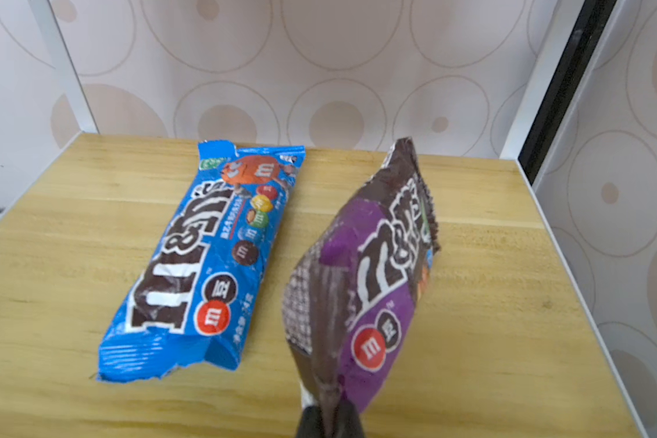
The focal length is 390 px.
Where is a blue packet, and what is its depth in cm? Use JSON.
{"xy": [181, 319], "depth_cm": 14.6}
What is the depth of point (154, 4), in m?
0.315
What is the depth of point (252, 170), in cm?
20.7
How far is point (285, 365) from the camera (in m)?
0.151
